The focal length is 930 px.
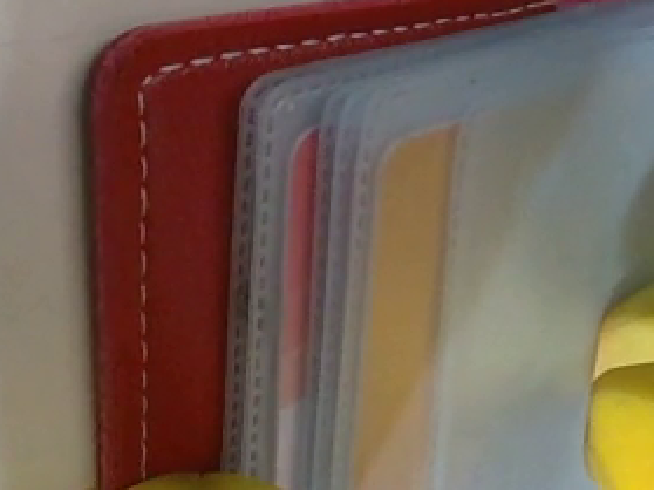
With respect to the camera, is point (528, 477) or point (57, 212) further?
point (528, 477)

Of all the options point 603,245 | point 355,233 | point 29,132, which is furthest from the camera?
point 603,245

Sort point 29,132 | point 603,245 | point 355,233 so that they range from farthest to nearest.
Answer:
1. point 603,245
2. point 355,233
3. point 29,132

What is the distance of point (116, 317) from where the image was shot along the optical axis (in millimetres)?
80

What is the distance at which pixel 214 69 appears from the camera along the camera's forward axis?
0.077 meters

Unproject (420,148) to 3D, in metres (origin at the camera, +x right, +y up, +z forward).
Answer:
(0.009, 0.010, 0.094)

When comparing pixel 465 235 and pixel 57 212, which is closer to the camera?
pixel 57 212

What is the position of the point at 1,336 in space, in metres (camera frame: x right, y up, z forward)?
(-0.027, -0.008, 0.075)

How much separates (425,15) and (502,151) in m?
0.018

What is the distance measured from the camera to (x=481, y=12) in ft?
0.330

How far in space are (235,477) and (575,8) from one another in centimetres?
6.7

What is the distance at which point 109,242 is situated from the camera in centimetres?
7.6

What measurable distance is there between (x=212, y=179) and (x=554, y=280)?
0.057 m

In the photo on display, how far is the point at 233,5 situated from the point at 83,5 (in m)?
0.015

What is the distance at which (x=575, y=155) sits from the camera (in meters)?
0.115

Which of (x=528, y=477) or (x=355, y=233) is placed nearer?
(x=355, y=233)

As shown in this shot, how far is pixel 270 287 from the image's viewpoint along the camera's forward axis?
3.46 inches

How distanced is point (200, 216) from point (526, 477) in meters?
0.076

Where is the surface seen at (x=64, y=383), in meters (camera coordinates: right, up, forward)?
(-0.024, -0.012, 0.081)

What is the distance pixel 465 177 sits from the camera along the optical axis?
10.1cm

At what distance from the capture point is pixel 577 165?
0.381ft

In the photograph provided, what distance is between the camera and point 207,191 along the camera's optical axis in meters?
0.081

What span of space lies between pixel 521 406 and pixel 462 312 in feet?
0.081
